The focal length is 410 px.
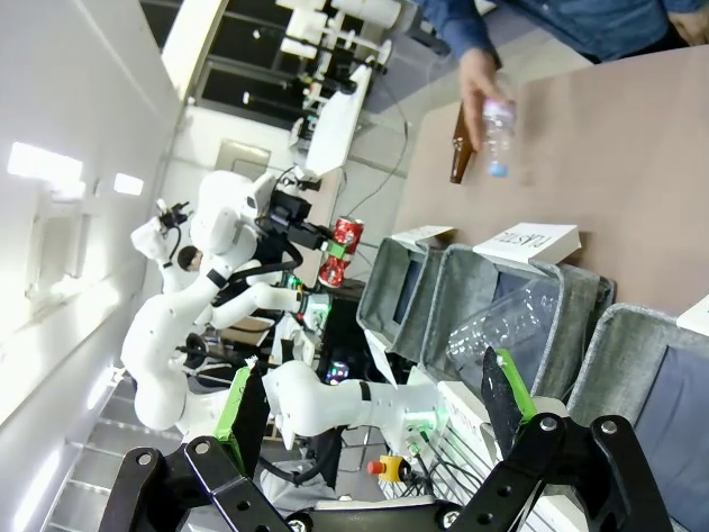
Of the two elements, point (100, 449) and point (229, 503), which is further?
point (100, 449)

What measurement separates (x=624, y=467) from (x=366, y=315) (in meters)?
0.860

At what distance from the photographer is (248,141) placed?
18.077ft

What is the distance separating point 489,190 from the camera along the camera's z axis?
0.696 m

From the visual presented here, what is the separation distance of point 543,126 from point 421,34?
2675 mm

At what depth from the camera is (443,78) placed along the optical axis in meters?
2.761

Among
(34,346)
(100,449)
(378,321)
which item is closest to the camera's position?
(378,321)

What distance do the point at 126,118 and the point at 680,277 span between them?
4.090 m

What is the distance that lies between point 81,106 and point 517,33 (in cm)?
289.6

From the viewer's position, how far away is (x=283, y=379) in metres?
0.848

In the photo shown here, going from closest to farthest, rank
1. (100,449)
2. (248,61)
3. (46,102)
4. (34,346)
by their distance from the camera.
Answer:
1. (46,102)
2. (34,346)
3. (100,449)
4. (248,61)

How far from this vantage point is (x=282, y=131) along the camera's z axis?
5.583 metres

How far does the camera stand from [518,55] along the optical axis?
1970mm

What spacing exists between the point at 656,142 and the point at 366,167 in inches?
69.34

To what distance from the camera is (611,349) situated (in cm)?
33.9

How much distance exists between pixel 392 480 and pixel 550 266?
0.792 metres

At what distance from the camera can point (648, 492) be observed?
0.205ft

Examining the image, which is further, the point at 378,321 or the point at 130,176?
the point at 130,176

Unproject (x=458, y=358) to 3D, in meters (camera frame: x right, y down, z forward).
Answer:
(0.159, 0.141, 0.599)

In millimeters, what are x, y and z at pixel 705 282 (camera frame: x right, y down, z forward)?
(346, 15, 296)

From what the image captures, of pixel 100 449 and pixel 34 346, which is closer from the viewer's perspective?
pixel 34 346

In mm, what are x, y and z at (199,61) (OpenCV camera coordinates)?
(-2193, -2886, 4979)

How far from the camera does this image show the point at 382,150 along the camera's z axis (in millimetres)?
2093
